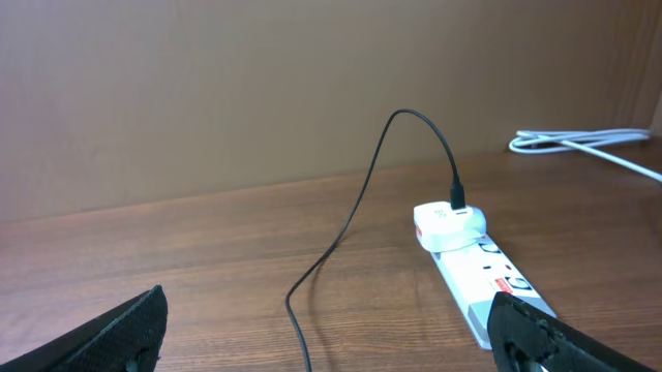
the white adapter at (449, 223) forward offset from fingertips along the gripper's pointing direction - 225 millimetres.
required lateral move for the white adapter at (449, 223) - Right.
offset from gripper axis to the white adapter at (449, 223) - Right by 123 millimetres, down by 107 millimetres.
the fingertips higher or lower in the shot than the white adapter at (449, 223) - Lower.
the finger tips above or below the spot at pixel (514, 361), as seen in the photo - Above.
